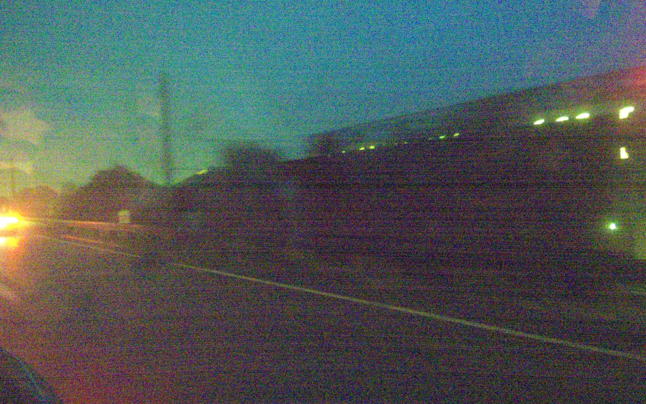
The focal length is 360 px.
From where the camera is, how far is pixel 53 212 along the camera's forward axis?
24533 mm

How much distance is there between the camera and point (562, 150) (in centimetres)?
511

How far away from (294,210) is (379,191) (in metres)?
2.32

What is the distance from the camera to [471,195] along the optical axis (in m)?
5.92

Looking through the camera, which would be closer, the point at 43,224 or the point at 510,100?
the point at 510,100

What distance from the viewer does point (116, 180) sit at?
16.6 m

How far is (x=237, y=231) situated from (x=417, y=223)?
17.3 ft

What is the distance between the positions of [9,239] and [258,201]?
1629cm

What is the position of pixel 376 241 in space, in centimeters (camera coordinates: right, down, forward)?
(97, 70, 654)

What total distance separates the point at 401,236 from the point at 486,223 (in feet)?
4.82

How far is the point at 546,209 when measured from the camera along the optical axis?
519 cm

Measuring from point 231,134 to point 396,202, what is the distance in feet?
19.4

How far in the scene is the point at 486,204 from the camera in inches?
228

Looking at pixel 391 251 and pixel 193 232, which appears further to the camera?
pixel 193 232

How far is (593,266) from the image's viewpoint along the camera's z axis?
15.1 feet

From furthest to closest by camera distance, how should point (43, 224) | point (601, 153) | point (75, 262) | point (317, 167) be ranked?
point (43, 224) > point (75, 262) > point (317, 167) > point (601, 153)

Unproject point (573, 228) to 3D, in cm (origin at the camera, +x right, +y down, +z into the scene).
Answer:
(346, 35, 502)

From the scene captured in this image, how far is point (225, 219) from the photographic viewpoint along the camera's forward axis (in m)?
10.2

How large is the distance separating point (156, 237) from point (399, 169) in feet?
37.7

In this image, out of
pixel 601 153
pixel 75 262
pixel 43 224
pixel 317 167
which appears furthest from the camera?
pixel 43 224

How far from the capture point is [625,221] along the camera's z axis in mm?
4689

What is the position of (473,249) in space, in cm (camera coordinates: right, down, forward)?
(227, 70, 545)

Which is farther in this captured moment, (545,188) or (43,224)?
(43,224)
